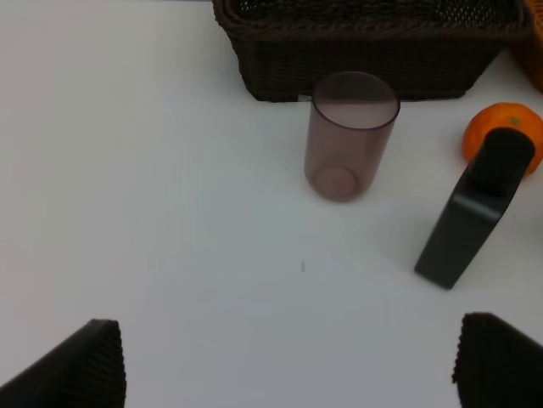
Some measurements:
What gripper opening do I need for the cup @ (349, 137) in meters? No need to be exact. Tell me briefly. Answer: About 0.06 m.
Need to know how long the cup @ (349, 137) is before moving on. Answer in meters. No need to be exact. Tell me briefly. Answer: About 0.11 m, I think.
